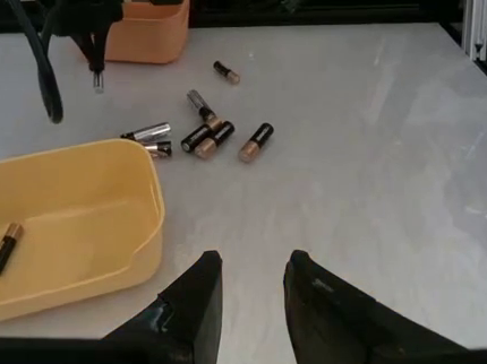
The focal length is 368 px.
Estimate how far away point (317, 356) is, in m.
0.076
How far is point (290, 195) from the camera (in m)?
0.314
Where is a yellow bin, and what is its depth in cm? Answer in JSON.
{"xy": [35, 239], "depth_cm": 28.5}
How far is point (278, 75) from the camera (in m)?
0.437
